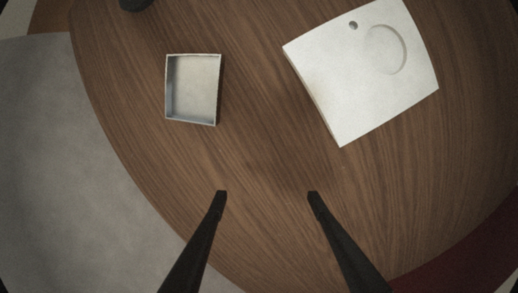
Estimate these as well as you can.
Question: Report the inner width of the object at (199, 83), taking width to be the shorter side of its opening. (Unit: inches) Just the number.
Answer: 2.9

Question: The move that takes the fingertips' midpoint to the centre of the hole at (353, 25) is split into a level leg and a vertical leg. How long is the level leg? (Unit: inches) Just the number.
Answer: 6.7

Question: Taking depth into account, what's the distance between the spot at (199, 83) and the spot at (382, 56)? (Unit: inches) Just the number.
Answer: 8.3

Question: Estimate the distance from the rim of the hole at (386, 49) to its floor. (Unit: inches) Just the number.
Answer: 0.3

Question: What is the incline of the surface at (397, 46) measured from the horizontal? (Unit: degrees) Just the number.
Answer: 0

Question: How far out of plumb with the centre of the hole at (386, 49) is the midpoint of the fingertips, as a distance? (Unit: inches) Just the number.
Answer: 6.9

